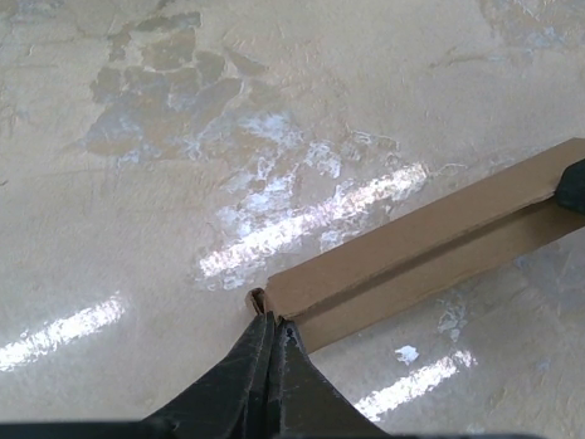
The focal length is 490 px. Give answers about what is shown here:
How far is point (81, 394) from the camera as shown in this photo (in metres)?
0.216

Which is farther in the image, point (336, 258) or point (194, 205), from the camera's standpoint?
point (194, 205)

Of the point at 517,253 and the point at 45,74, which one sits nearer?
the point at 517,253

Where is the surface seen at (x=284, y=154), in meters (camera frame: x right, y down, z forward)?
(-0.004, -0.033, 0.249)

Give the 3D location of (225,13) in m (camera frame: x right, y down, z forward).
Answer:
(-0.035, -0.107, 0.263)

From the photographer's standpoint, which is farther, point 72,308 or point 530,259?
point 530,259

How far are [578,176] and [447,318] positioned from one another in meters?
0.115

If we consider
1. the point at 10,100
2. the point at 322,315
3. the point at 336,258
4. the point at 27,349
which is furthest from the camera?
the point at 10,100

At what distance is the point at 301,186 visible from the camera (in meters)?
0.246

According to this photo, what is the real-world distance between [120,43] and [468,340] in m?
0.230

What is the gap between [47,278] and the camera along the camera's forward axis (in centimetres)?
22.6

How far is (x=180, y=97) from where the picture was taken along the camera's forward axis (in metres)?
0.251

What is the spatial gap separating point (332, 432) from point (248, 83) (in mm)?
213

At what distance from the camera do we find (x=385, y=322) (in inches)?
9.28

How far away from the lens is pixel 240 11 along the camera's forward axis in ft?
0.866

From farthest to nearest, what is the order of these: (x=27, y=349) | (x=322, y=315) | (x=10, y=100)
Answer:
(x=10, y=100), (x=27, y=349), (x=322, y=315)

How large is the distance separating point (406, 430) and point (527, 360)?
7.1 centimetres

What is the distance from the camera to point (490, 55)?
27.2 cm

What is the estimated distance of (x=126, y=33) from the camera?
25.6cm

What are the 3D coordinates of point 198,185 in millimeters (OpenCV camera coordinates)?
(-46, -16, 242)

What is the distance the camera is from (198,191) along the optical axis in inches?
9.49

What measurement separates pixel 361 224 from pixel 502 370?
0.330ft

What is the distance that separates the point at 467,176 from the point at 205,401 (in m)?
0.210
